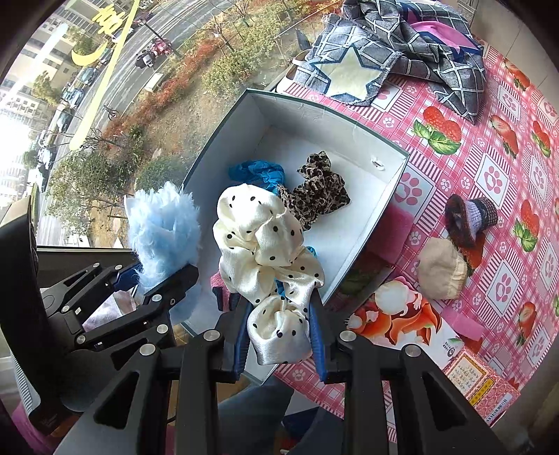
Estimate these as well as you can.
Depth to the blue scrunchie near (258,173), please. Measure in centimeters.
26.7 centimeters
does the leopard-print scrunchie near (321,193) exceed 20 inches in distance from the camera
no
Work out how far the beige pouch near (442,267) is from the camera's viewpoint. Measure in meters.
0.207 meters
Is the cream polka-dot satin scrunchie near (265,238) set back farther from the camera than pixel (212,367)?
yes
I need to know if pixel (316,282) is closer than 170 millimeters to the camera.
yes
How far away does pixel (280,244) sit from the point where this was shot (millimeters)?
94 millimeters
